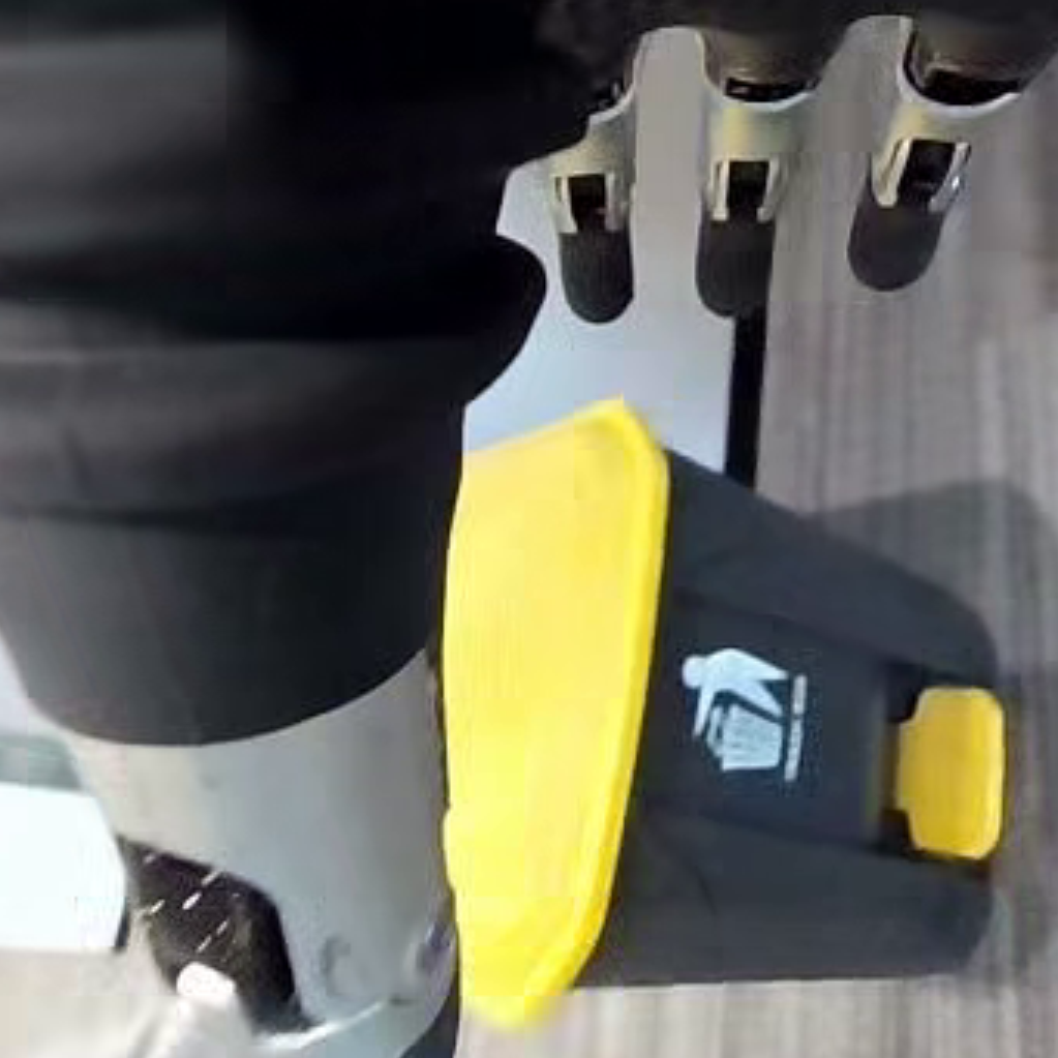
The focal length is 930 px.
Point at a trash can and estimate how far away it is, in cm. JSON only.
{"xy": [724, 727], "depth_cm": 52.7}
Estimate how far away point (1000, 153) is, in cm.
88.1
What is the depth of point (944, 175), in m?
0.150
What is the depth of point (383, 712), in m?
0.064
